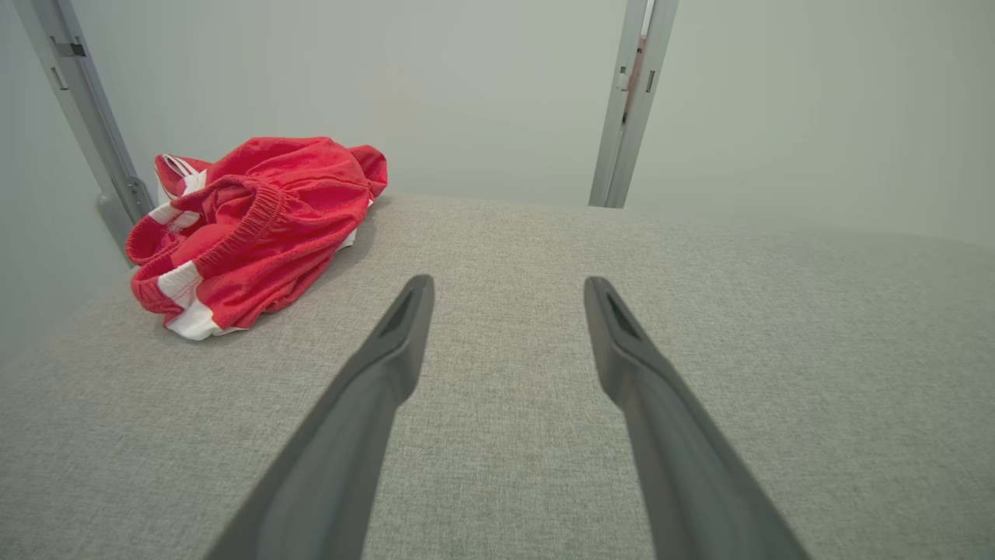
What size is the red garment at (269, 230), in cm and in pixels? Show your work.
Real size ~ 18.6 cm
Opposite edges: (129, 257), (365, 213)
Size in pixels = sqrt((365 - 129)**2 + (257 - 213)**2) = 240 px
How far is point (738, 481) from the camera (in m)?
0.06
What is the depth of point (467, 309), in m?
0.28
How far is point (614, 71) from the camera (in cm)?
65.2
